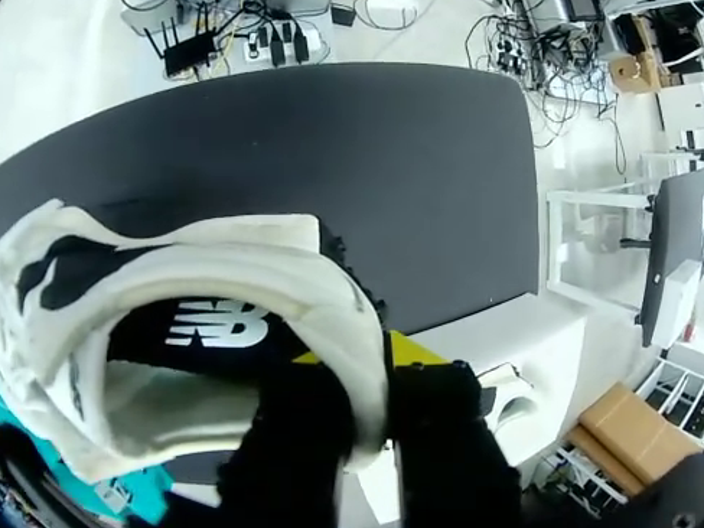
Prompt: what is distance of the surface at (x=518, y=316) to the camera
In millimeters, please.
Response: 418 mm

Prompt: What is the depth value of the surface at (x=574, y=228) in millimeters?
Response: 1407 mm

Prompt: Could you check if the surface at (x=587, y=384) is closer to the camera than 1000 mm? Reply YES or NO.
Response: NO

